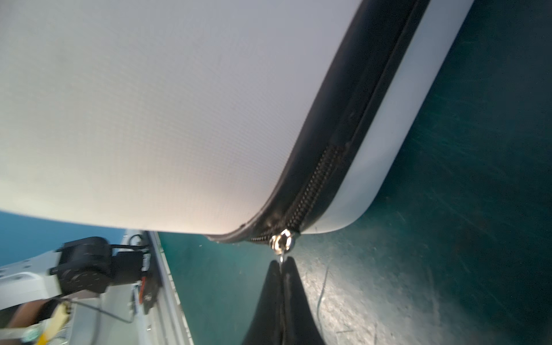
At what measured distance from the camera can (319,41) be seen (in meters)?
0.061

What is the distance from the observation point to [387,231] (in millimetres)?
152

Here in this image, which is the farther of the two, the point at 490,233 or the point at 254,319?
the point at 490,233

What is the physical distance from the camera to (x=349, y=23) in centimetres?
6.5

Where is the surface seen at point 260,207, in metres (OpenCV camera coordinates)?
(-0.007, 0.017, 0.081)

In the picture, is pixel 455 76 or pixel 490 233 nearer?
pixel 490 233

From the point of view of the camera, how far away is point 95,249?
1.234 ft

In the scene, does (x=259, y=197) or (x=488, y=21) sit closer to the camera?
(x=259, y=197)

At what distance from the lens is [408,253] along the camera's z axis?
0.457 feet

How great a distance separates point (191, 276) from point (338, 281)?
271 mm

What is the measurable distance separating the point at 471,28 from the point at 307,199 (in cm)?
18.6

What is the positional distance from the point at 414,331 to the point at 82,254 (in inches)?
20.08

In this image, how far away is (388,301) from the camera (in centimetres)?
14.0

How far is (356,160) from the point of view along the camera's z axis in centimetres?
10.2

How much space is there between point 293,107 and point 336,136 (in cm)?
2.4

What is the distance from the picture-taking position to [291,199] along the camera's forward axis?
0.273ft

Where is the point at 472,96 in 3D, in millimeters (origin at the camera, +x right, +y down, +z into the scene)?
(140, -44, 137)
